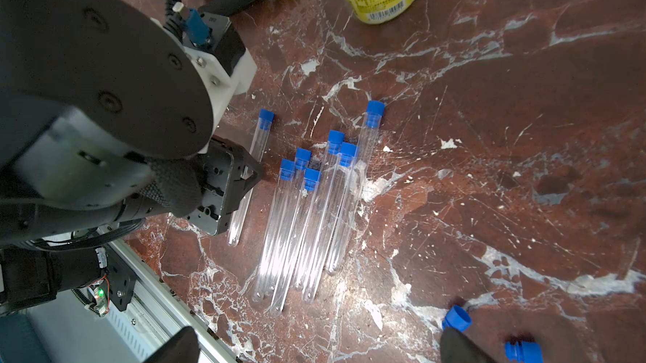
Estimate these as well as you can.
<question>How far left or right should I steer the arm to line up with the blue stopper at <524, 352>?
(A) right by 14.8cm
(B) left by 14.8cm</question>
<answer>A</answer>
<question>My camera shows the blue stopper at <524, 352>; should I move up or down in this frame to point straight at it?
(A) up
(B) down</question>
<answer>B</answer>
